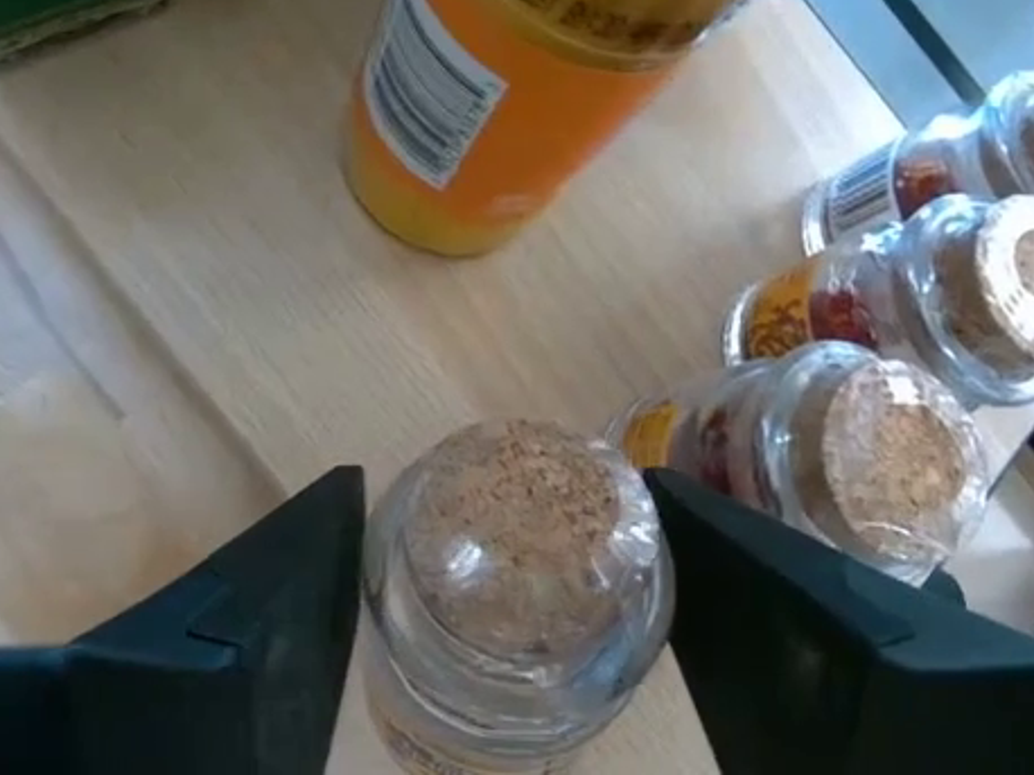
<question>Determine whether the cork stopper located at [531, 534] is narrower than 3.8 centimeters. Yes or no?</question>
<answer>Yes</answer>
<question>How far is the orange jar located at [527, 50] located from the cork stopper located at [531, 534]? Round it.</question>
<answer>8 centimeters</answer>
